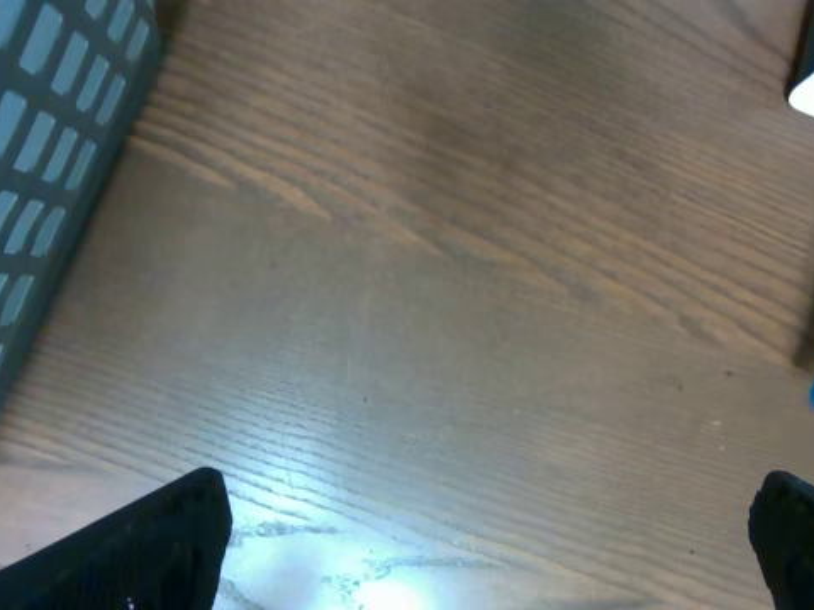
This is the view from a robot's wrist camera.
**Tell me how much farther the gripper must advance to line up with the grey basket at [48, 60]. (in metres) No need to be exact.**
0.17

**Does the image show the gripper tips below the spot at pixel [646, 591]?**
no

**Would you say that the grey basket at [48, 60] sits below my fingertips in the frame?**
no

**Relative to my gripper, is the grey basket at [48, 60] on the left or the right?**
left

